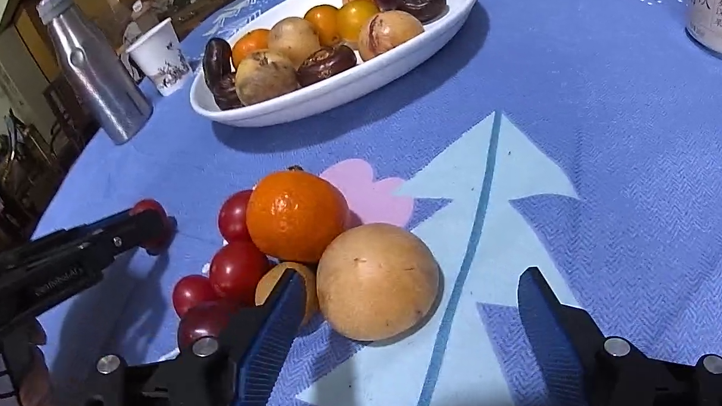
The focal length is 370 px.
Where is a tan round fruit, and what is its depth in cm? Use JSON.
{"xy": [376, 279], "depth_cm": 12.0}
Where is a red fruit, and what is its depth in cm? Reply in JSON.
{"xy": [191, 290], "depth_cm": 14.0}
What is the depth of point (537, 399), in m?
0.101
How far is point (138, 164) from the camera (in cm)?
28.8
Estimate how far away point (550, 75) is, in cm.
20.8
